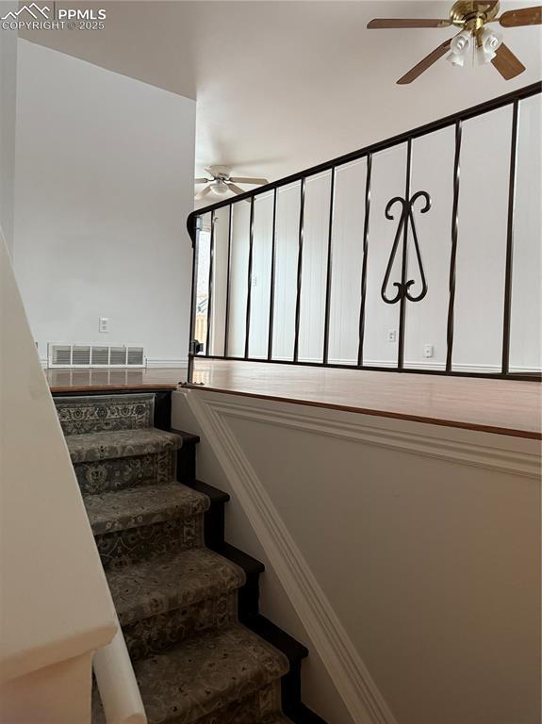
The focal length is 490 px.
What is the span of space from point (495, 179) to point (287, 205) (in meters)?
2.91

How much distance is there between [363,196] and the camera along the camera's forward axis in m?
5.66

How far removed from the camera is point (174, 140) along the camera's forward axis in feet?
14.8

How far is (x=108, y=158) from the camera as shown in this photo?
4.16 metres

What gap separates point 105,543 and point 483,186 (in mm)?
4400

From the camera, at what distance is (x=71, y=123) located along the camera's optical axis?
3.95m

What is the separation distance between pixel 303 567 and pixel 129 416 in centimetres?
98

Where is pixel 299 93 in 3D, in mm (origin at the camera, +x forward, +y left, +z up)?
(4320, -250, 2373)

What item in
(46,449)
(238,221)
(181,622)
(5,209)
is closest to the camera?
(46,449)

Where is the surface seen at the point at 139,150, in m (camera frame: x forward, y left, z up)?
(4.33, 1.17, 1.88)

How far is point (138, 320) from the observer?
172 inches

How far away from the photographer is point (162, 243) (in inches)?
177

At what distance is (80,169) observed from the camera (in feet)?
13.2

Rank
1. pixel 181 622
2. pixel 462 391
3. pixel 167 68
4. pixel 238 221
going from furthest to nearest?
pixel 238 221
pixel 167 68
pixel 462 391
pixel 181 622

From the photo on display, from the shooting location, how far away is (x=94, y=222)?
161 inches

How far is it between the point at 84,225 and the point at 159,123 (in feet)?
4.05

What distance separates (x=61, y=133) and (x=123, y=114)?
0.60m

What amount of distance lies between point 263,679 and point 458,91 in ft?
15.2

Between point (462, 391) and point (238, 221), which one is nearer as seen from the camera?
point (462, 391)

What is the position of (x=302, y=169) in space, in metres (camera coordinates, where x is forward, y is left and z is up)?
(6.02, -0.38, 2.38)

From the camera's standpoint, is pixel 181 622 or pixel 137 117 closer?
pixel 181 622

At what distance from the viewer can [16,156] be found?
12.2ft

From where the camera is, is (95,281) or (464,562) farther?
(95,281)
